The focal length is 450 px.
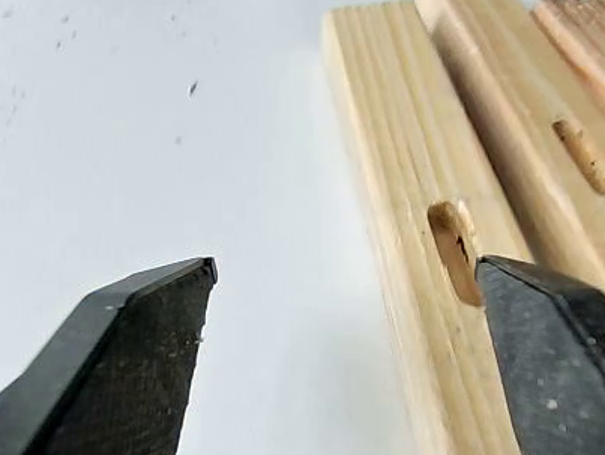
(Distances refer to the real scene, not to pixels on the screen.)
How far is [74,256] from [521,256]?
0.384 feet

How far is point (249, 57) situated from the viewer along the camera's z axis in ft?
0.567

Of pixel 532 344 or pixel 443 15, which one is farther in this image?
pixel 443 15

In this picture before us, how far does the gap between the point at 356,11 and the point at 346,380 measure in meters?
0.133

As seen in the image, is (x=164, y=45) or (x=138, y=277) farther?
(x=164, y=45)

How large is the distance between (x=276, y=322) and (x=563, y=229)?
0.270 feet

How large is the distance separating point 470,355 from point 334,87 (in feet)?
0.344

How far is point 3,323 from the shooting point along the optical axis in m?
0.112

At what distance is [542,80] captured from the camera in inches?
5.95

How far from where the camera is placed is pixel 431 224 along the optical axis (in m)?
0.121

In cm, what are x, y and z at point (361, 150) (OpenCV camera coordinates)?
(1.8, -2.3, 13.7)

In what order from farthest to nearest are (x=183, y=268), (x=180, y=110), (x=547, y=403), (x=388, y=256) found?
1. (x=180, y=110)
2. (x=388, y=256)
3. (x=183, y=268)
4. (x=547, y=403)

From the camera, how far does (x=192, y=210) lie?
134 millimetres

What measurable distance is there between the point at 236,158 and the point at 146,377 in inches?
3.45

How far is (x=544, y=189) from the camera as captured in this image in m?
0.127

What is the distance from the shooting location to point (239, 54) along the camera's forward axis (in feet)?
0.566

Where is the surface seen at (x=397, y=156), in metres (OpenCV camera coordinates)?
(0.028, -0.021, 0.133)

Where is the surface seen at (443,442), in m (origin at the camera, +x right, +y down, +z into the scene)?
(0.029, 0.044, 0.091)

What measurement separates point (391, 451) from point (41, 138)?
0.433ft

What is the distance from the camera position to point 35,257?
122mm

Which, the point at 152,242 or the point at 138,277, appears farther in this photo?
the point at 152,242

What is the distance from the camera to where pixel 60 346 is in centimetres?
6.2

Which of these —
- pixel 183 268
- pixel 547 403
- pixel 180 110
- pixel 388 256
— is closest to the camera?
pixel 547 403
